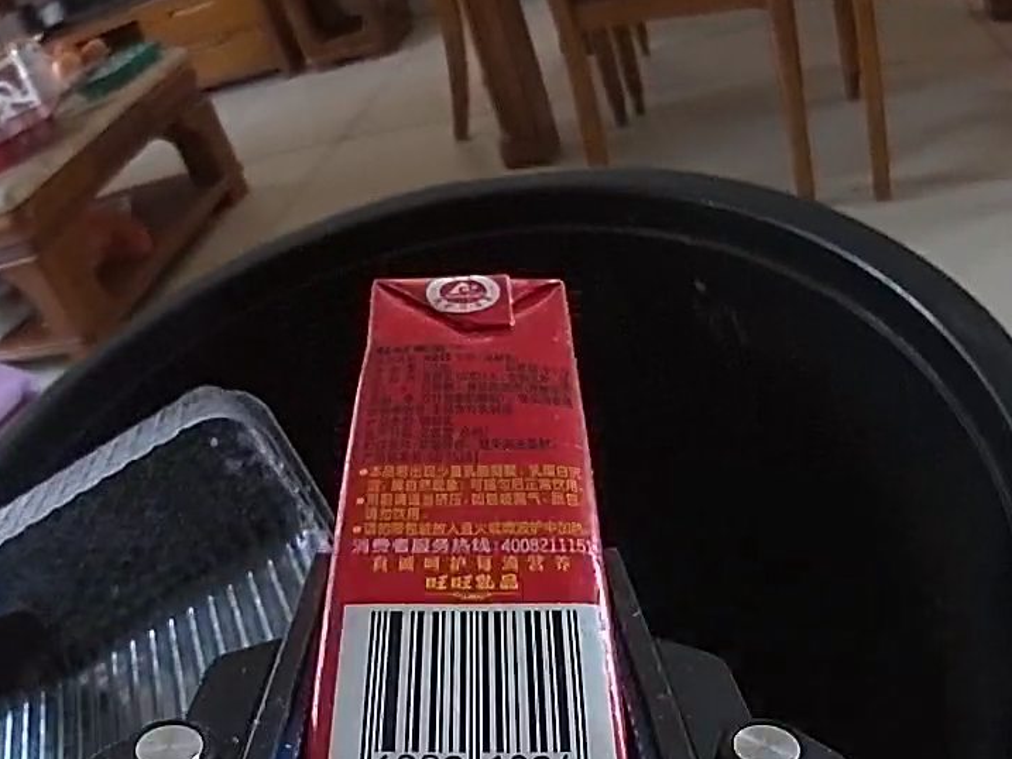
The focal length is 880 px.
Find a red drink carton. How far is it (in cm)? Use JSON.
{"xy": [466, 748], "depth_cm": 8.1}
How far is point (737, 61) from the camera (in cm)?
208.7
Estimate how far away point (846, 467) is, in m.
0.208
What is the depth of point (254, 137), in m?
2.721
